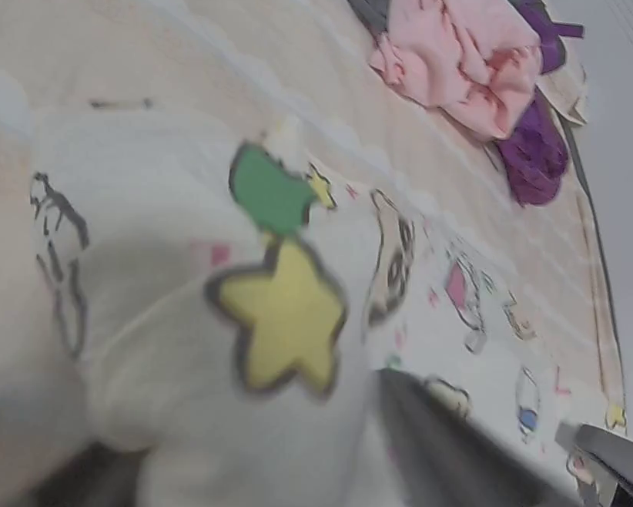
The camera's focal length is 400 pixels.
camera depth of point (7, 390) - 8.6 cm
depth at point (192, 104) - 14.5 cm
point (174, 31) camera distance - 14.3 cm
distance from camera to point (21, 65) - 9.8 cm
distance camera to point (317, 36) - 21.5 cm
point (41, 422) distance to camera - 9.1 cm
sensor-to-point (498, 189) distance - 38.4 cm
